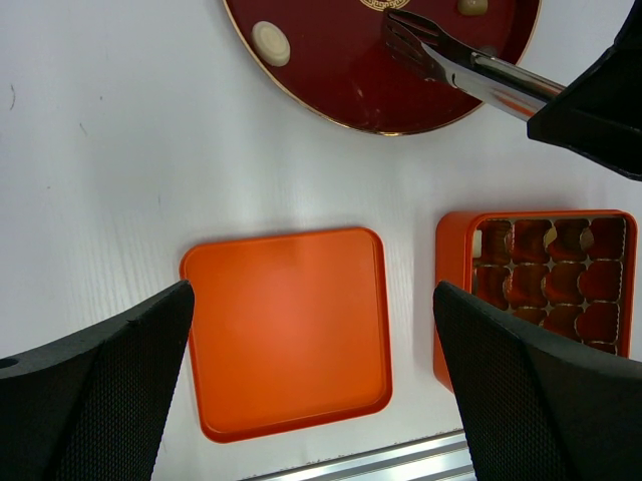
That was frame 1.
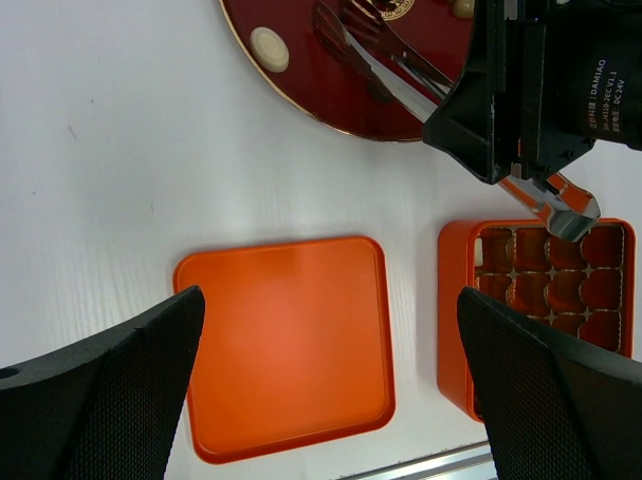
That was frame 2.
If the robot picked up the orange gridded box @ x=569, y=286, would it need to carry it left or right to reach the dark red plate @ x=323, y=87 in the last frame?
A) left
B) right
A) left
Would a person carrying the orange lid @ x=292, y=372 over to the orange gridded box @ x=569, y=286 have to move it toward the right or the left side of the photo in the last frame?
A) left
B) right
B) right
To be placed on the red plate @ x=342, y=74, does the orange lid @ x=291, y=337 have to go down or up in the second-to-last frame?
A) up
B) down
A) up
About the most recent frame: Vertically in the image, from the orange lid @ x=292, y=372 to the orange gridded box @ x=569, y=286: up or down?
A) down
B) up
B) up
